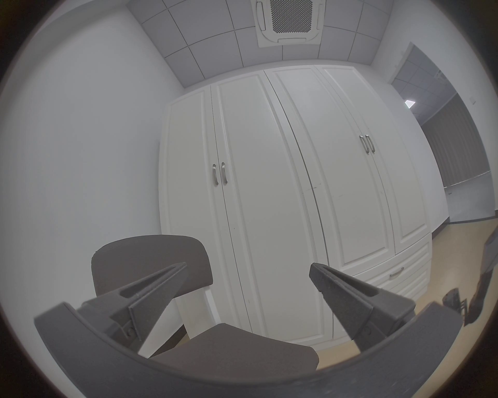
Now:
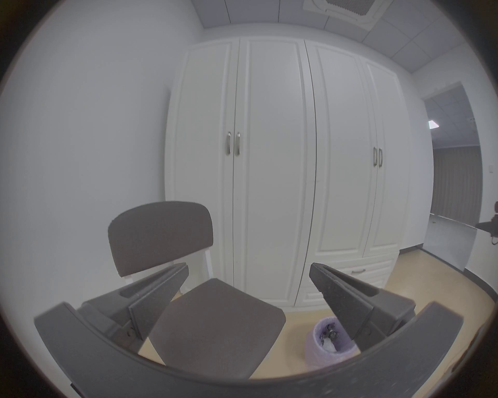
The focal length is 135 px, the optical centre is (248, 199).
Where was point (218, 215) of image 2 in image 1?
[217, 250]
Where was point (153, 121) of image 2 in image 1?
[148, 171]
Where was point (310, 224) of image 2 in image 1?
[322, 236]
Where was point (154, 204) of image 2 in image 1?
[140, 237]
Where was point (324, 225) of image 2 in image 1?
[339, 232]
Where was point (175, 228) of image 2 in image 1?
[164, 262]
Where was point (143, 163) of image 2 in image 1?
[141, 210]
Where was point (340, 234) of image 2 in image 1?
[361, 237]
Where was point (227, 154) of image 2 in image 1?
[216, 185]
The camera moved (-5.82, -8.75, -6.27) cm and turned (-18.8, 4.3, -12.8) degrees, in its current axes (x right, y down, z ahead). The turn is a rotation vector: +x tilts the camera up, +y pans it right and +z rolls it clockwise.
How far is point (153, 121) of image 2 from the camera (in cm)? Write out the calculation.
Match in image 1: (148, 171)
Lens distortion: too large to triangulate
Estimated depth ≈ 73.1 cm
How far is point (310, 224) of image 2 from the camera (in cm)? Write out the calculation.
Match in image 1: (322, 236)
Lens distortion: too large to triangulate
Estimated depth ≈ 64.3 cm
